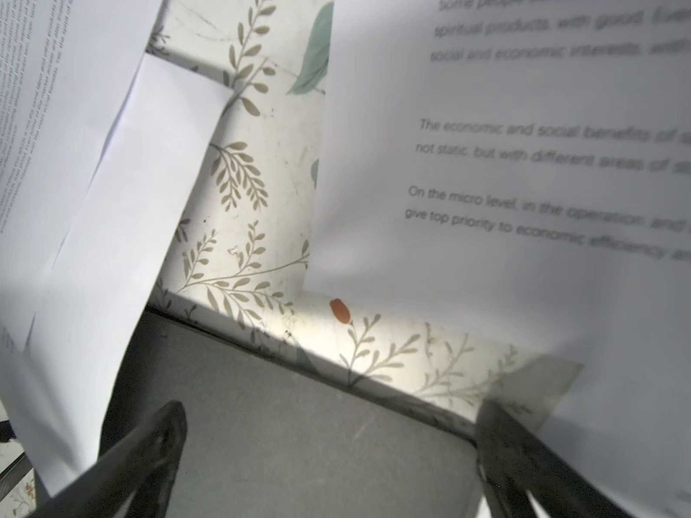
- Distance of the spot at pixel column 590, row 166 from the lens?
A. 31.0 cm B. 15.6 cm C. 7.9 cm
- C. 7.9 cm
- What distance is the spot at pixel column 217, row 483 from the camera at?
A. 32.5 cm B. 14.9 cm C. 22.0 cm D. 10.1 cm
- B. 14.9 cm
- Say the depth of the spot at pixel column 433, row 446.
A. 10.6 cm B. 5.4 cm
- A. 10.6 cm
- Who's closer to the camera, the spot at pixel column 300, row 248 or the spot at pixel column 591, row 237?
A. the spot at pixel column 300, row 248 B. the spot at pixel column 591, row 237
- B. the spot at pixel column 591, row 237
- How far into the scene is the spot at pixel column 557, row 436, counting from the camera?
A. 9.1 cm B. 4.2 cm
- A. 9.1 cm
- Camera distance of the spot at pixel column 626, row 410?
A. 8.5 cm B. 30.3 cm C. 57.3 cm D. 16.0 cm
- A. 8.5 cm
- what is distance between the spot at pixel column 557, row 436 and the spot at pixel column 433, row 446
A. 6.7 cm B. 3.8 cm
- B. 3.8 cm
